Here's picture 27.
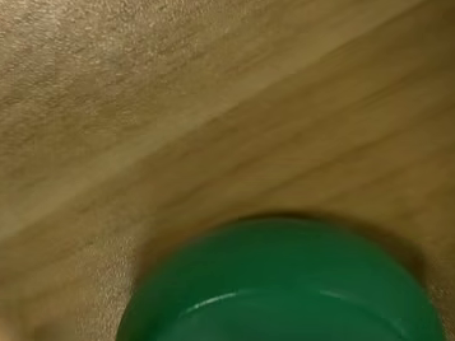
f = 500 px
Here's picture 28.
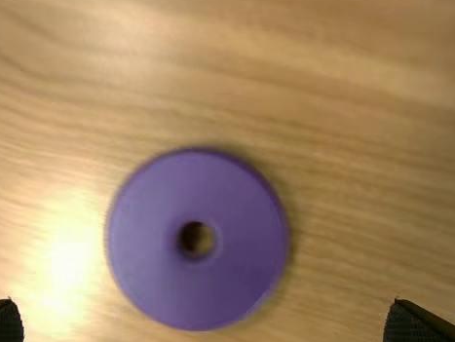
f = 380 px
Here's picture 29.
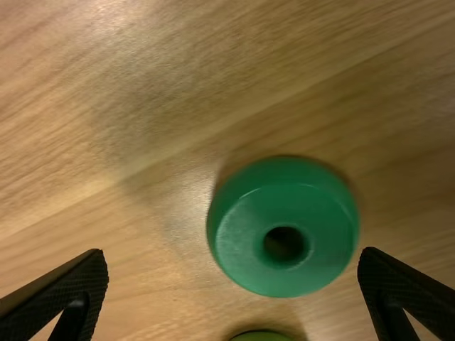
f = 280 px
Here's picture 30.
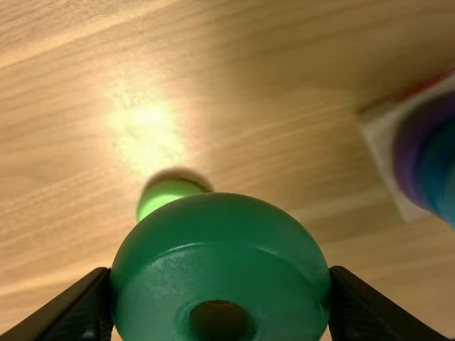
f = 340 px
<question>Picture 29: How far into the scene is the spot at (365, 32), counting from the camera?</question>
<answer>~3.5 inches.</answer>
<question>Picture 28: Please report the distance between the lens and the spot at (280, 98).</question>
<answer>~6.8 inches.</answer>
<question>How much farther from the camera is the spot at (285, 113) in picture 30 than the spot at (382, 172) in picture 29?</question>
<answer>4.3 inches.</answer>
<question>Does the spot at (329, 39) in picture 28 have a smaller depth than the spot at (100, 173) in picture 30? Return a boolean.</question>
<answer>True</answer>
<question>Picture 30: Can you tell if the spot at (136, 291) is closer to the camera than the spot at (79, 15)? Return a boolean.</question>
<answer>True</answer>
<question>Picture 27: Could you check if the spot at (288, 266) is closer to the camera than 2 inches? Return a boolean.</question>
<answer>False</answer>
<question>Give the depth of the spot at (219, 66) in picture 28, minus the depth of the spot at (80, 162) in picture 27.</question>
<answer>3.5 inches.</answer>
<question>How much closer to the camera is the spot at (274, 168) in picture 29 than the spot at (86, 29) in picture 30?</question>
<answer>3.4 inches.</answer>
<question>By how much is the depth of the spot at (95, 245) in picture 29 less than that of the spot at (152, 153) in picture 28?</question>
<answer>1.8 inches.</answer>
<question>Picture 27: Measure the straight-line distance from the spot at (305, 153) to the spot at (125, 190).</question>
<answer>~1.2 inches.</answer>
